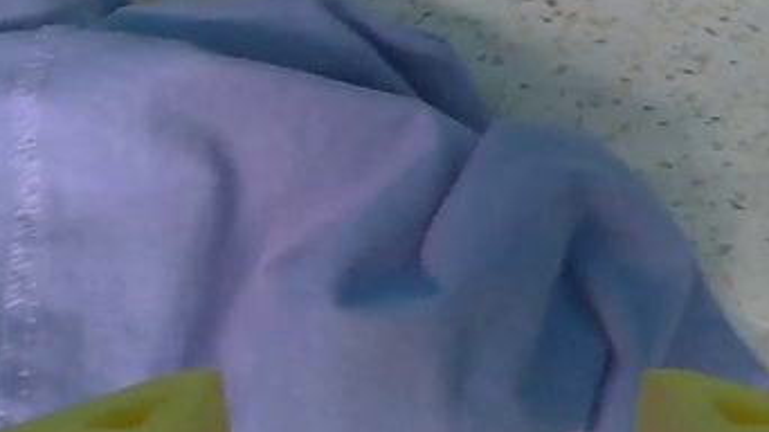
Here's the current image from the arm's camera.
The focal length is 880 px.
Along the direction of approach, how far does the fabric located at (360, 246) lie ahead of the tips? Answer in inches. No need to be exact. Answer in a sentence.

For the fingertips to be even with the fabric located at (360, 246), the arm must advance 3 inches.

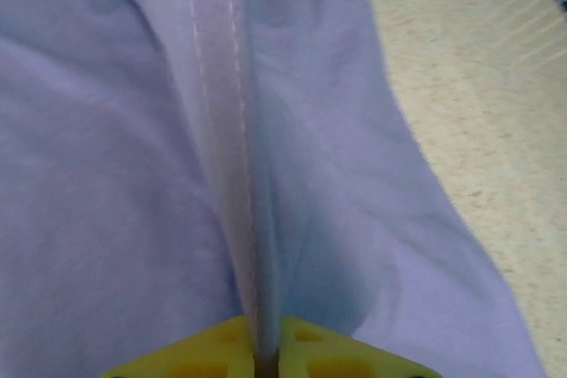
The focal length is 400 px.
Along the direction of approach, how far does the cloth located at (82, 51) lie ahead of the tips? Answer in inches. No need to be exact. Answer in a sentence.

For the fingertips to be even with the cloth located at (82, 51), the arm must advance 4 inches.

